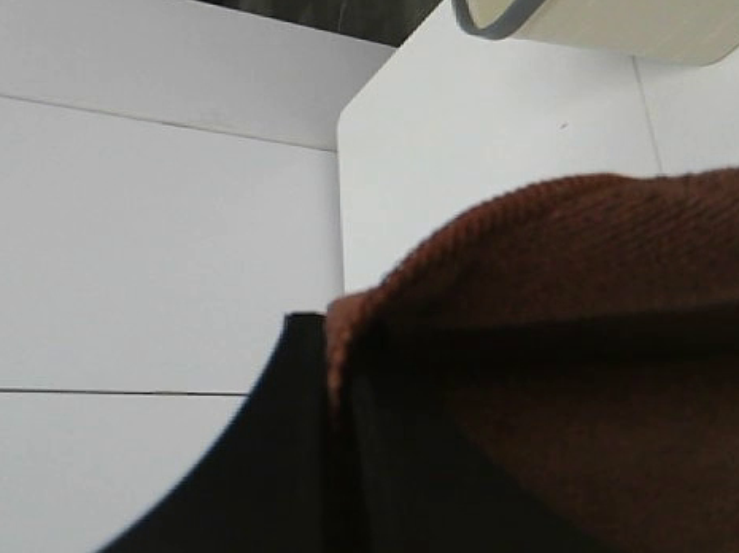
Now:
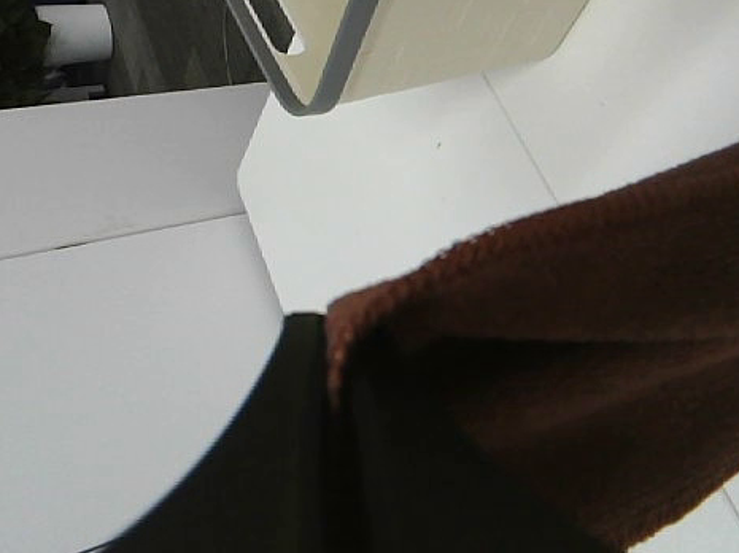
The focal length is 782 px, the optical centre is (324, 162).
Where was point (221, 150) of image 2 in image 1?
[330, 89]
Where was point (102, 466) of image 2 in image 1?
[146, 321]
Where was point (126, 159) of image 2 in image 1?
[243, 67]
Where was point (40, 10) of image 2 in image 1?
out of view
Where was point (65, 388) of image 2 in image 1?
[135, 244]
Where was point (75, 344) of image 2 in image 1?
[154, 209]
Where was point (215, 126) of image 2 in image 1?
[330, 66]
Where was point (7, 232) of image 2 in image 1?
[123, 93]
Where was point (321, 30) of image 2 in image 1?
out of view
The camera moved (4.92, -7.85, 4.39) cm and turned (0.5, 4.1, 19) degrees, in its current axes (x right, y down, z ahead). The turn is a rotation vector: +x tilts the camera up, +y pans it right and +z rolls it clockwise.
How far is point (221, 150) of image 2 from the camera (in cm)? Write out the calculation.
Same point in image 1: (330, 89)
Lens distortion: small
Without the rotation = (330, 89) rotated by (-0.5, -4.1, -19) degrees = (252, 107)
Disparity in y = 107 − 150 = -43 px
Pixels from centre = 107 − 162 = -55 px
Depth = (focal length × move down − pixels from centre × move ahead) ÷ disparity = (782 × (-7.85) − (-55) × 4.39) ÷ (-43) = (-6138.7 − (-241.45)) ÷ (-43) = -5897.25 ÷ (-43) = 137.1 cm
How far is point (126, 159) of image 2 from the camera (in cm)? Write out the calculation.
Same point in image 1: (243, 67)
Lens distortion: small
Without the rotation = (243, 67) rotated by (-0.5, -4.1, -19) degrees = (161, 114)
Disparity in y = 114 − 159 = -45 px
Pixels from centre = 114 − 162 = -48 px
Depth = (focal length × move down − pixels from centre × move ahead) ÷ disparity = (782 × (-7.85) − (-48) × 4.39) ÷ (-45) = (-6138.7 − (-210.72)) ÷ (-45) = -5927.98 ÷ (-45) = 131.7 cm
